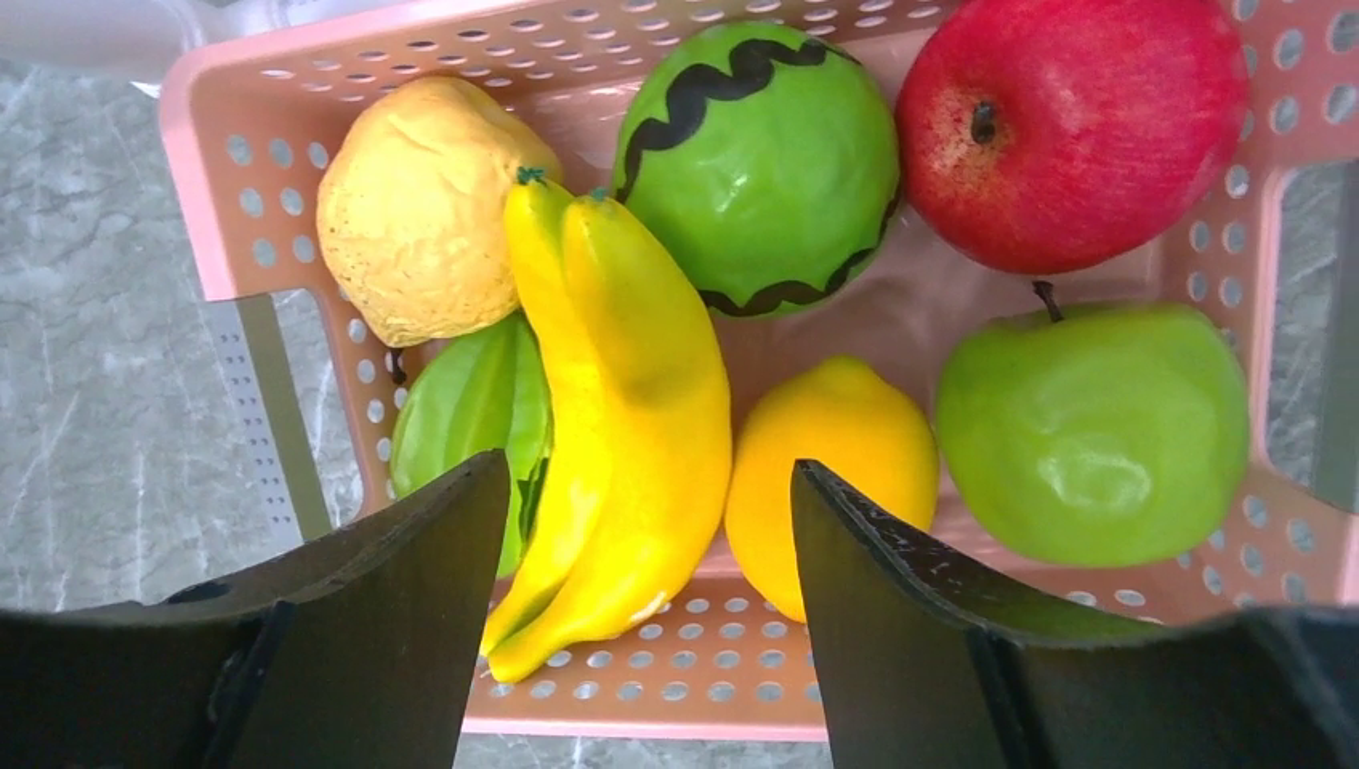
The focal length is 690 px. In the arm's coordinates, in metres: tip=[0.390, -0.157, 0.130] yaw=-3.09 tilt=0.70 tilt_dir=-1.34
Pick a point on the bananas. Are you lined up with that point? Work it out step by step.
Bananas: at (633, 401)
Where the gripper would land if it went straight down: (680, 418)
Error right in the picture ≈ -0.012 m
Error up in the picture ≈ 0.006 m
Picture right, in the arm's axes = (cos(yaw), sin(yaw)) = (cos(-3.09), sin(-3.09)) = (-0.999, -0.052)
Picture up, in the arm's axes = (-sin(yaw), cos(yaw)) = (0.052, -0.999)
Move = error right * picture right + error up * picture up = -0.012 * (-0.999, -0.052) + 0.006 * (0.052, -0.999) = (0.012, -0.005) m
Target = tip + move = (0.390, -0.157) + (0.012, -0.005) = (0.402, -0.162) m
Distance to move = sqrt(0.012^2 + (-0.005)^2) = 0.013 m
Lined up (within 0.02 m)? 0.013 < 0.02, so yes
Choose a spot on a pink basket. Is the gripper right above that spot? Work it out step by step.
Pink basket: at (209, 144)
Where the gripper would land if it went straight down: (680, 418)
Error right in the picture ≈ -0.131 m
Error up in the picture ≈ 0.074 m
Picture right, in the arm's axes = (cos(yaw), sin(yaw)) = (cos(-3.09), sin(-3.09)) = (-0.999, -0.052)
Picture up, in the arm's axes = (-sin(yaw), cos(yaw)) = (0.052, -0.999)
Move = error right * picture right + error up * picture up = -0.131 * (-0.999, -0.052) + 0.074 * (0.052, -0.999) = (0.135, -0.067) m
Target = tip + move = (0.390, -0.157) + (0.135, -0.067) = (0.525, -0.224) m
Distance to move = sqrt(0.135^2 + (-0.067)^2) = 0.151 m
Lined up (within 0.02 m)? 0.151 >= 0.02, so no
